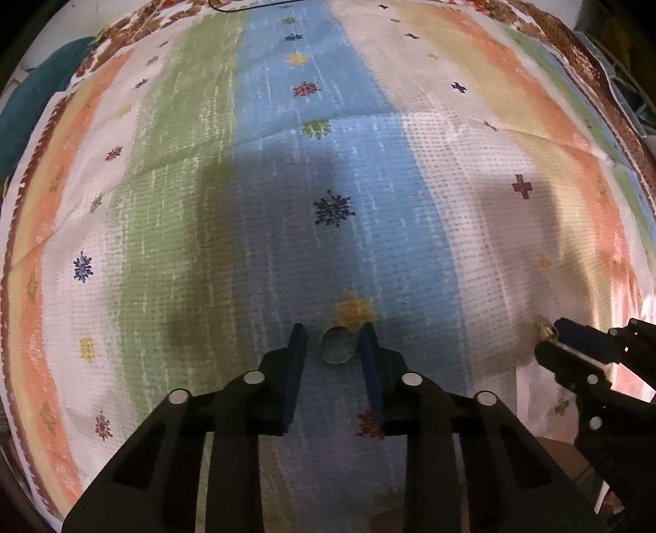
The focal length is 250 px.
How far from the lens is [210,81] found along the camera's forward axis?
0.540 ft

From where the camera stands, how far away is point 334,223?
0.135 m

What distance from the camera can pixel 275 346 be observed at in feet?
0.390

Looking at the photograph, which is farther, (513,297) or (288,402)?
(513,297)

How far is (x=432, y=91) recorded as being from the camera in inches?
6.39

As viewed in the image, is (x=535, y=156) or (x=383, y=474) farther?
(x=535, y=156)

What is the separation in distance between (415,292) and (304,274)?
0.192 feet

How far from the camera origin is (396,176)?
0.464 feet

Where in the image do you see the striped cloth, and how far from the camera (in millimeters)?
[410,204], 137 millimeters

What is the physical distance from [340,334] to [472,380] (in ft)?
0.263

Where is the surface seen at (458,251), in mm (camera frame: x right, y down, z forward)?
(72, -11, 131)

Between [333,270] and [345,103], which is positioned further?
[345,103]

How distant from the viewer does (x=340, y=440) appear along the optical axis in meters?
0.107

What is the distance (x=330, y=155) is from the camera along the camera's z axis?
0.144 meters

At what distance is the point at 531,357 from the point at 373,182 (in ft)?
0.496

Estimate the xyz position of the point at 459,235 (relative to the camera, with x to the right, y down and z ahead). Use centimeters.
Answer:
(7.4, -2.1, 13.3)

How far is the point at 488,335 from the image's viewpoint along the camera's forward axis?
0.397 feet

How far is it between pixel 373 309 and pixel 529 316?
0.345 feet

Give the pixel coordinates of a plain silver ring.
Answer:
[338, 345]
